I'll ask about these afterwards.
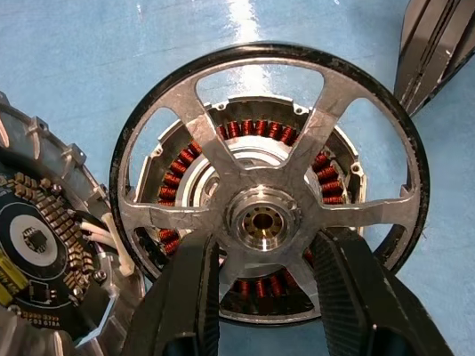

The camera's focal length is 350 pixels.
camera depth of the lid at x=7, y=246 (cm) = 8.5
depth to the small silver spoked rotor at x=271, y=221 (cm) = 9.5
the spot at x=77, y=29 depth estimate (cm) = 22.8
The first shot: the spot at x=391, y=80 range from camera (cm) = 18.1
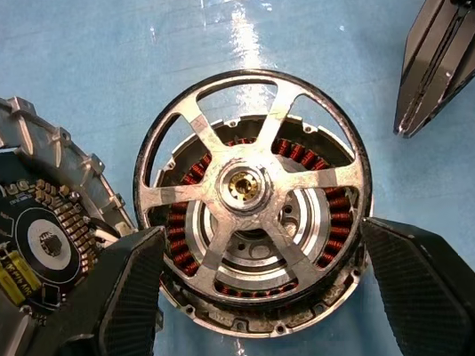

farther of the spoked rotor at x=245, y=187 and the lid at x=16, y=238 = spoked rotor
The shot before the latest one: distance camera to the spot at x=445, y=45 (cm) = 13.8
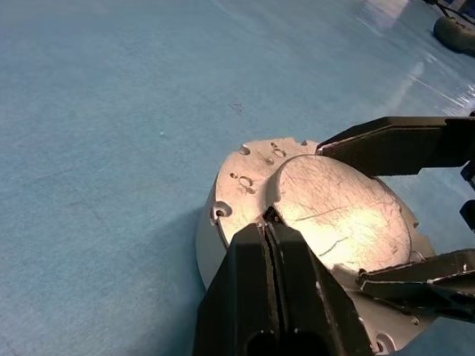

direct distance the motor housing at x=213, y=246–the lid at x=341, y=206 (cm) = 5.1
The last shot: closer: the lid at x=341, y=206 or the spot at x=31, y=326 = spot at x=31, y=326
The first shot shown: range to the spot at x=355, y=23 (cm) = 19.6
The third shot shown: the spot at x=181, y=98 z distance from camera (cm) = 21.0
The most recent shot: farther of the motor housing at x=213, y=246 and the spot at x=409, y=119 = spot at x=409, y=119
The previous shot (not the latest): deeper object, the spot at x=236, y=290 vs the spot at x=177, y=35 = spot at x=177, y=35
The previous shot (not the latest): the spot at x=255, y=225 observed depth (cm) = 11.6
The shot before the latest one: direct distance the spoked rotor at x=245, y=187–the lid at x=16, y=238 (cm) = 6.8
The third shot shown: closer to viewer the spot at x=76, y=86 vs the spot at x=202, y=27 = spot at x=76, y=86
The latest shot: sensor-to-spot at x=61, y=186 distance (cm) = 13.9
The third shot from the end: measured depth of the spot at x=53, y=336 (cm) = 8.0
